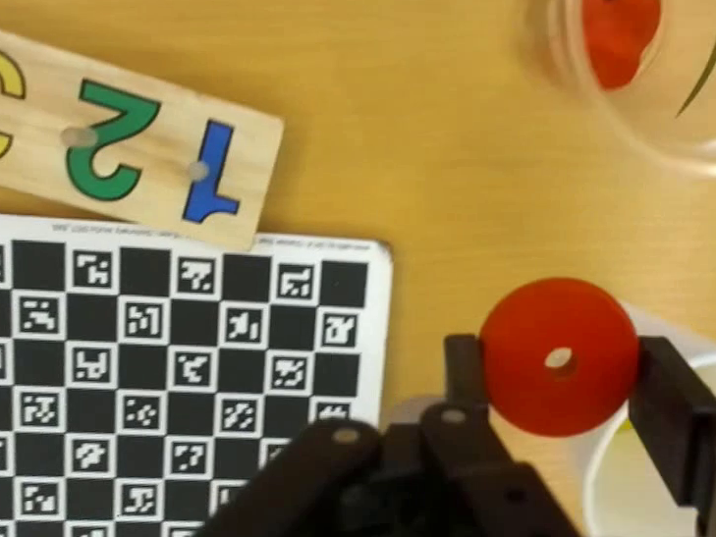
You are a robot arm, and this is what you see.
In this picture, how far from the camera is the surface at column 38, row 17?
I'd estimate 281 mm.
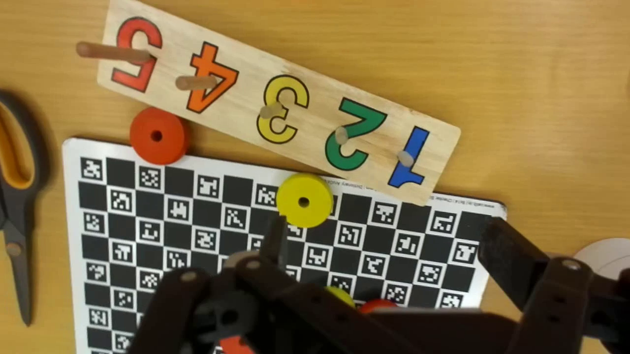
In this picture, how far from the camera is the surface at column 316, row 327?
I'd estimate 82 mm.
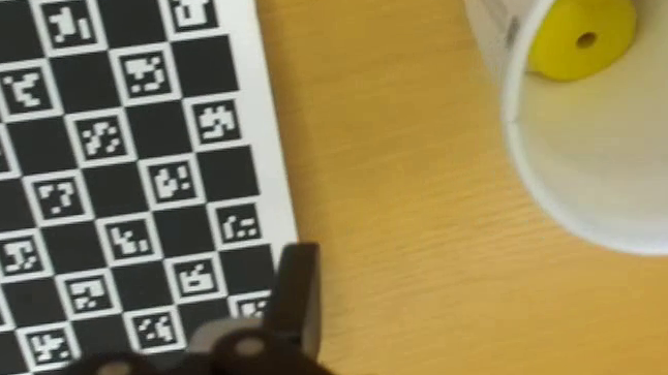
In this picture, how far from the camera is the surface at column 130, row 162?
I'd estimate 270 mm.
